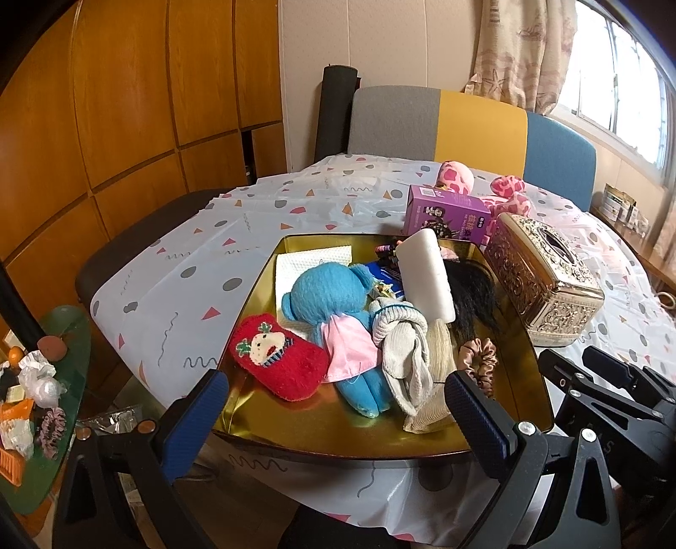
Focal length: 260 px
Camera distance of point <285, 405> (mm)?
221 mm.

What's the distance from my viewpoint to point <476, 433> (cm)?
7.3 cm.

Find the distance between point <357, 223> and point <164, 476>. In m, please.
0.477 m.

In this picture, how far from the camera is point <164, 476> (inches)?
1.7 in.

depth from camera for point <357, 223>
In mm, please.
475 mm.

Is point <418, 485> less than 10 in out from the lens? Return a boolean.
True

